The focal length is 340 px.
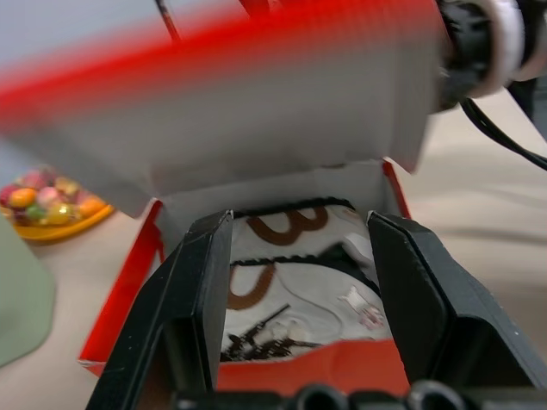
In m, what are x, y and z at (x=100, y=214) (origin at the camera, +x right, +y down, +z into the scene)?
(-0.232, 0.012, 0.454)

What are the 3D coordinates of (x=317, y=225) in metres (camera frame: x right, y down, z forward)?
(0.034, 0.016, 0.266)

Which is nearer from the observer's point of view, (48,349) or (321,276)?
(321,276)

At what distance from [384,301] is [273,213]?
0.205 metres

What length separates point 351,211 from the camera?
273 millimetres

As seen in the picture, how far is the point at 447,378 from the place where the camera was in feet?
0.215

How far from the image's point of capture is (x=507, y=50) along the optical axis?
0.580 ft

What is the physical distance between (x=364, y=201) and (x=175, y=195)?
16.2 cm

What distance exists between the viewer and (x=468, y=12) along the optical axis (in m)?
0.176

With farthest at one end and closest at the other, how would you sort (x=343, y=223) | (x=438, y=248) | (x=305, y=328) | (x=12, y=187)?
(x=12, y=187) → (x=343, y=223) → (x=305, y=328) → (x=438, y=248)

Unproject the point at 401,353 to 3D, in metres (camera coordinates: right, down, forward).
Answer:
(0.029, 0.033, 0.076)

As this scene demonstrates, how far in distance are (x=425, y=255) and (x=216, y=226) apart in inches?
1.83

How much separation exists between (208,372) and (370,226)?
6.1 cm

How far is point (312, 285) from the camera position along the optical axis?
0.228 m

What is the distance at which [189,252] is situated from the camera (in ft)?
0.237

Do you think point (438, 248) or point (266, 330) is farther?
point (266, 330)

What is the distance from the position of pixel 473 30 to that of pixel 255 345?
0.701ft

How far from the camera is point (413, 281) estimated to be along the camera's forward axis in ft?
0.231

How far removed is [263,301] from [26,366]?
25.1 centimetres

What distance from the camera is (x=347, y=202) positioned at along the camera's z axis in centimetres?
28.2

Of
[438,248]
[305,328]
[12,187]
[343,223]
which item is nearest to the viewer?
[438,248]

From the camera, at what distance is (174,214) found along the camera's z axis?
30.5 centimetres
